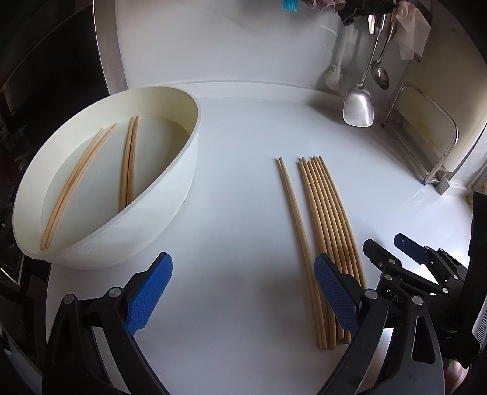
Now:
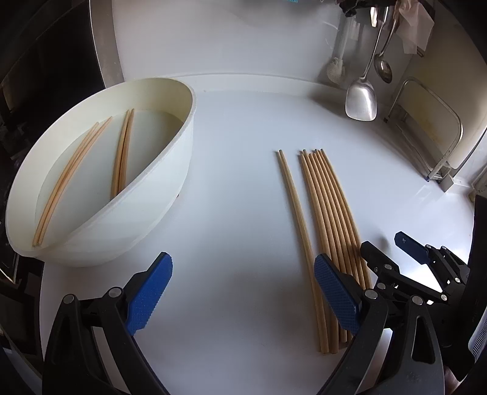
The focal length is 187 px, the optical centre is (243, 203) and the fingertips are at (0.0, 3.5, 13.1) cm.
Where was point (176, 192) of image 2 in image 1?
[183, 199]
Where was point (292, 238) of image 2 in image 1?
[291, 240]
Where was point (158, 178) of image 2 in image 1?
[167, 187]
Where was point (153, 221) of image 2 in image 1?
[161, 226]
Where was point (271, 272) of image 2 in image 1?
[271, 272]
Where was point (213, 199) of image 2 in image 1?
[216, 205]
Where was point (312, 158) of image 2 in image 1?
[310, 165]
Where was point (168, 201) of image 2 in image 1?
[175, 207]
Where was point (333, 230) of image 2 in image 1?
[330, 232]
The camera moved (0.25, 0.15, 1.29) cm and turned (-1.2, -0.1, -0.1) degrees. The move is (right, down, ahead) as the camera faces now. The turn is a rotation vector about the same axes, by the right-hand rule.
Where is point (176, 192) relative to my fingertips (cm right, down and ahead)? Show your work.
Match in image 1: (183, 199)
Lens distortion: small
Without the rotation = (183, 199) rotated by (1.2, 0.1, 0.1) degrees = (183, 195)
Shift in x = 183 - 176 = 7 px, too small to triangulate
Estimated depth ≈ 16.9 cm
Right of the camera ≈ -6.3 cm
Down from the camera ≈ -1.1 cm
Offset = (right, down, depth) - fingertips = (-6.3, -1.1, 16.9) - (0.0, 3.5, 13.1) = (-6.3, -4.6, 3.8) cm
Would closing now pinch that exact spot? no
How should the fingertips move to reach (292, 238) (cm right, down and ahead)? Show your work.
Match in image 1: (291, 240)
Lens distortion: small
Without the rotation = (291, 240) rotated by (1.2, 0.1, 0.1) degrees = (291, 236)
Shift in y = 236 - 238 = -2 px, too small to triangulate
Estimated depth ≈ 17.4 cm
Right of the camera ≈ 4.7 cm
Down from the camera ≈ 3.4 cm
Offset = (right, down, depth) - fingertips = (4.7, 3.4, 17.4) - (0.0, 3.5, 13.1) = (4.7, -0.1, 4.3) cm
Would closing now pinch that exact spot? no
